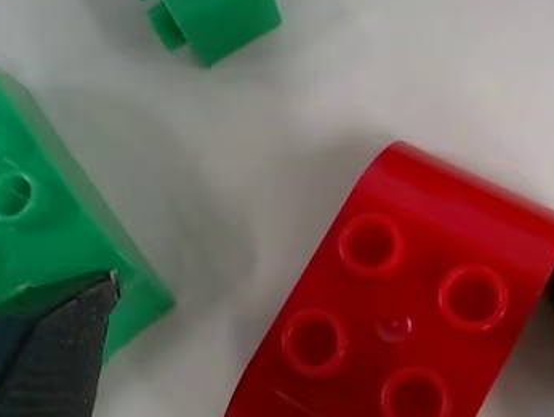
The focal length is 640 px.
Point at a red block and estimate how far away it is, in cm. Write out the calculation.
Pixel: (401, 342)
Endpoints: (290, 294), (485, 398)
Size in pixels = sqrt((485 - 290)^2 + (398 - 294)^2) = 221 px
True size: about 3.0 cm
Depth = focal length * true size / size in pixels = 640 * 3.0 / 221 = 8.7 cm
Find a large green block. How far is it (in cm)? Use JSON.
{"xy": [12, 215], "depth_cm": 10.5}
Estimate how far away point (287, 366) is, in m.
0.089
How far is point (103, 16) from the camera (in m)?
0.134
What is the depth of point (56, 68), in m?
0.133
